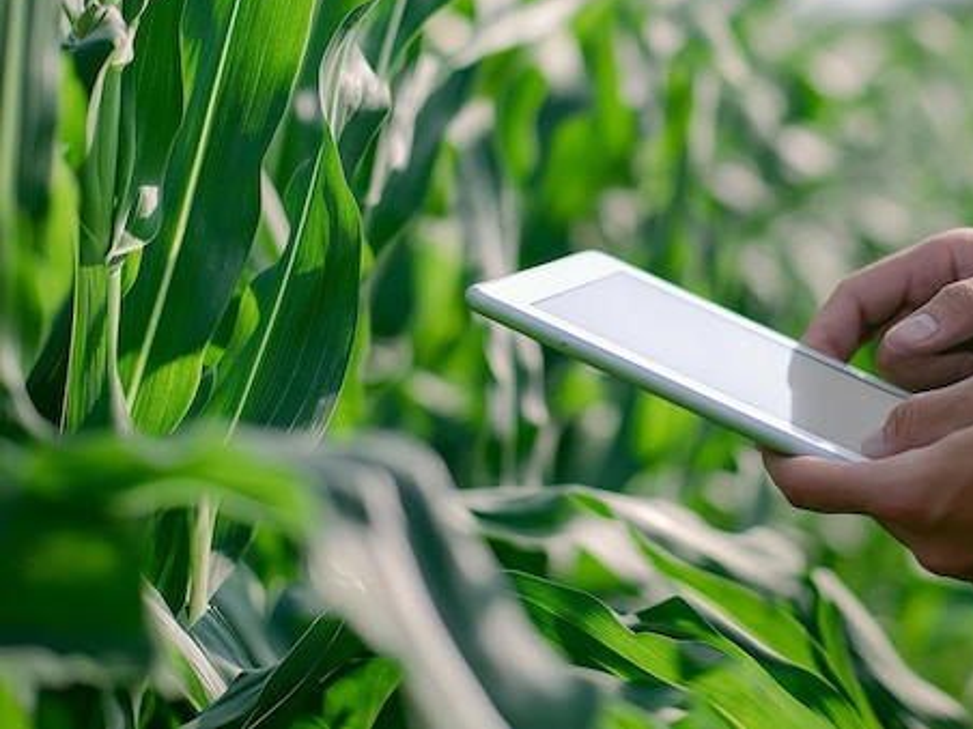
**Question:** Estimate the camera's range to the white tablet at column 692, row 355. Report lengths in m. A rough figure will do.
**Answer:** About 1.12 metres.

